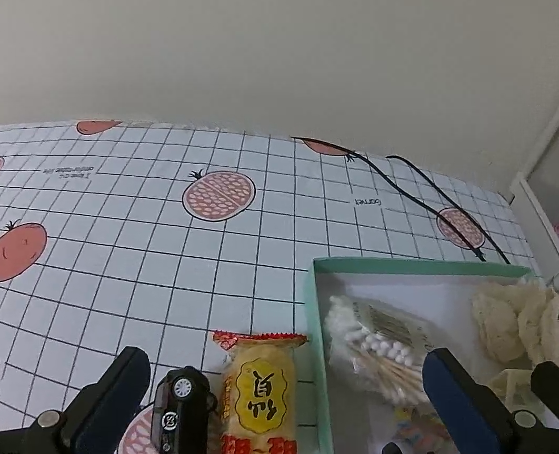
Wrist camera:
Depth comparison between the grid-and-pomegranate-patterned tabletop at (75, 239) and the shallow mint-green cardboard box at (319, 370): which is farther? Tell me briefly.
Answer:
I think the grid-and-pomegranate-patterned tabletop.
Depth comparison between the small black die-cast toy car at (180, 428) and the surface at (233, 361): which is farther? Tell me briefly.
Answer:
I think the surface at (233, 361).
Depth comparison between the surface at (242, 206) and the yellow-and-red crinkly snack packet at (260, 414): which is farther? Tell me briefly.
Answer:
I think the surface at (242, 206).
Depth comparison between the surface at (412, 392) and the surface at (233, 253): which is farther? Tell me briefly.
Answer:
I think the surface at (233, 253).
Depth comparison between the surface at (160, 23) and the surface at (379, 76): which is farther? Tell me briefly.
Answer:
I think the surface at (379, 76).
